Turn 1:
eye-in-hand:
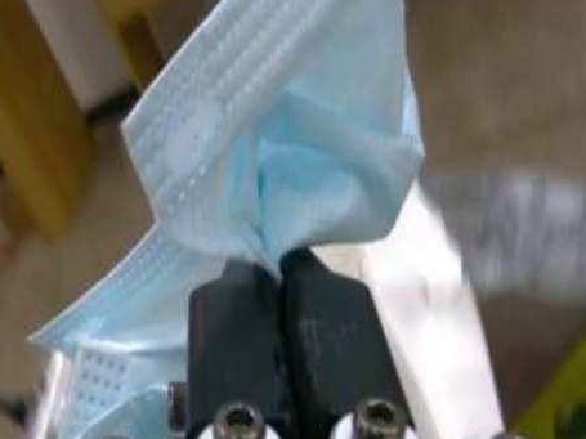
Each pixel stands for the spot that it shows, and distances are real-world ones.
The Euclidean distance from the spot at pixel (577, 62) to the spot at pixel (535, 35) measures 12 centimeters.
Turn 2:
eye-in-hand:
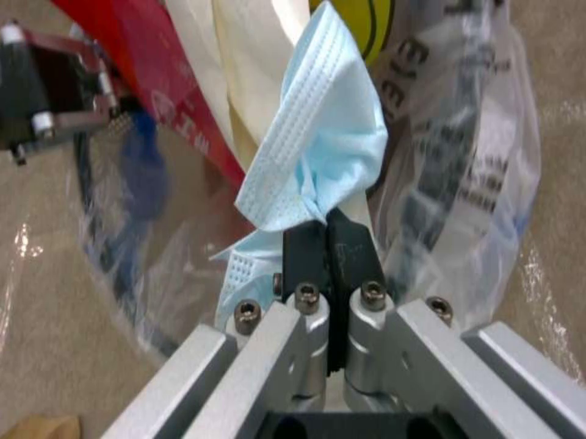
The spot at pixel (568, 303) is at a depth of 51 centimeters.
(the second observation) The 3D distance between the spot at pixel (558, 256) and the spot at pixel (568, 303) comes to 7 centimeters.
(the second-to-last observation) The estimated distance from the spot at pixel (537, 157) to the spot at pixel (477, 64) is 27 centimeters.
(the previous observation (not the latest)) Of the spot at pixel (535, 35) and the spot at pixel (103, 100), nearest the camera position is the spot at pixel (535, 35).
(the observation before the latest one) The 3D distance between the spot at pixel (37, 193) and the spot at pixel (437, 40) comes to 101 centimeters.
